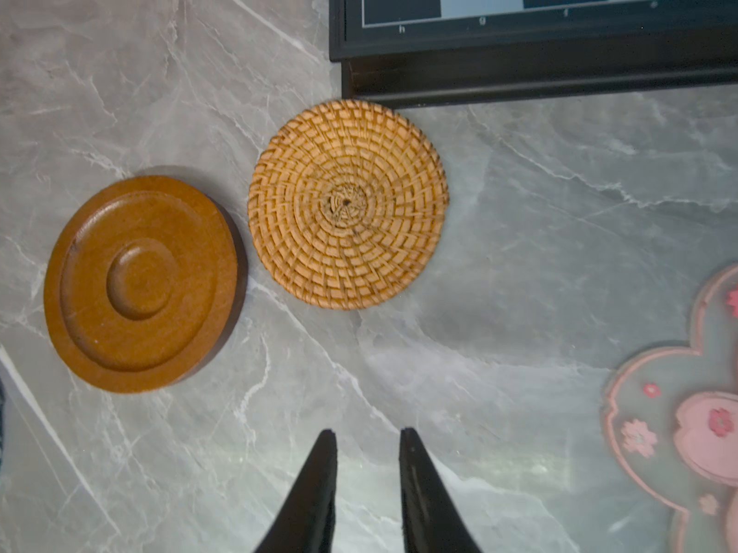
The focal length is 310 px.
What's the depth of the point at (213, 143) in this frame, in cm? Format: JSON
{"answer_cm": 18.2}
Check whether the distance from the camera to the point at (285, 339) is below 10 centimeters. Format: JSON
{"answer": false}
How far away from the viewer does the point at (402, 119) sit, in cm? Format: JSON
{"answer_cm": 16.5}
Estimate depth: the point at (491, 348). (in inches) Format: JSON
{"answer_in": 6.2}
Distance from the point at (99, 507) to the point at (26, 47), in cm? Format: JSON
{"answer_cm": 27.2}
